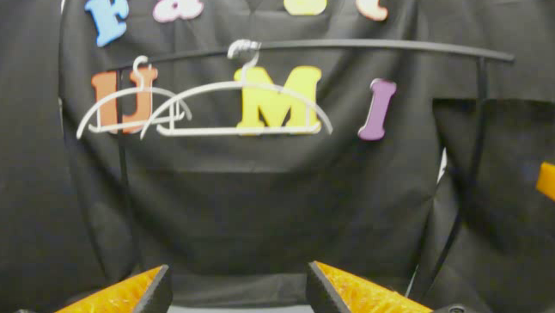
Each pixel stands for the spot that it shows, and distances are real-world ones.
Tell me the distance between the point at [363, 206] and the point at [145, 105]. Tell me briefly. About 41.2 inches apart.
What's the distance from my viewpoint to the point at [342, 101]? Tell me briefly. Looks like 41.8 inches.
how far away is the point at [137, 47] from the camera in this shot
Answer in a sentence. I'd say 37.9 inches.
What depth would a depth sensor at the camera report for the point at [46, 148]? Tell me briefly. Around 32.9 inches.
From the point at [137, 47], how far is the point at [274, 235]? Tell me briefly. Around 43.7 inches, point to point.
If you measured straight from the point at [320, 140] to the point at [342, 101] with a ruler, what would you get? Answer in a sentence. I get 7.7 inches.
